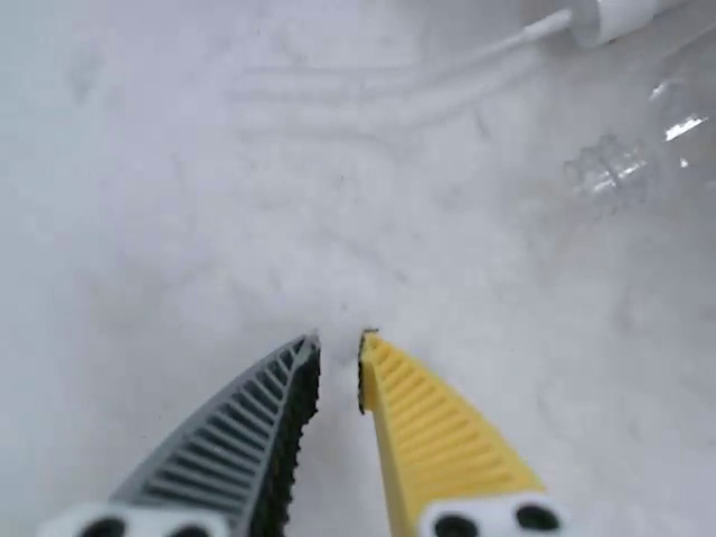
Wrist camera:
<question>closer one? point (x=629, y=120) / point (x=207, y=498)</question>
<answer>point (x=207, y=498)</answer>
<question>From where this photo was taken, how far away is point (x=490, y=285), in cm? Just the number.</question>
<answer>15.2</answer>
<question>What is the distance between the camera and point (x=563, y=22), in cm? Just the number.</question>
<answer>16.5</answer>
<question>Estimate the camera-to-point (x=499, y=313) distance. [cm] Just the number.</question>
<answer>15.0</answer>
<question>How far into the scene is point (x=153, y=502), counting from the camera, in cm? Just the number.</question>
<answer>7.6</answer>
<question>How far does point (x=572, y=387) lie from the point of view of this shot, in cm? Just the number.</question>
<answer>14.1</answer>
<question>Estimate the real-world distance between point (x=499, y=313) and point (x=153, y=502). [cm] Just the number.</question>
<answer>10.6</answer>
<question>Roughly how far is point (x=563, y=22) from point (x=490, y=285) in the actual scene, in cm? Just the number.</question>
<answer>9.0</answer>
